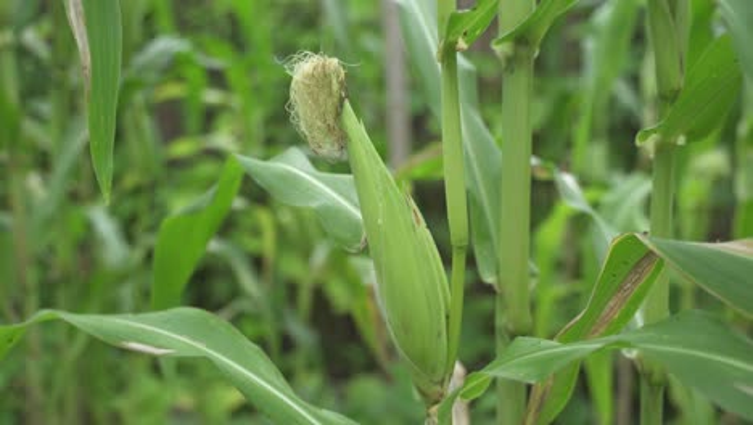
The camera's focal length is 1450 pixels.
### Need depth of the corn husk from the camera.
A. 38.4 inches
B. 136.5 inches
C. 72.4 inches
A.

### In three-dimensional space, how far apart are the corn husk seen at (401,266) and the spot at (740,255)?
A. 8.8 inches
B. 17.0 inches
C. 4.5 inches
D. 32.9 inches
A.

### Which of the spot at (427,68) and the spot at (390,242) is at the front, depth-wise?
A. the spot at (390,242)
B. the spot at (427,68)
A.

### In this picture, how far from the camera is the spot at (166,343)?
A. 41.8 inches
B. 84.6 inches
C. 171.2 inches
A.

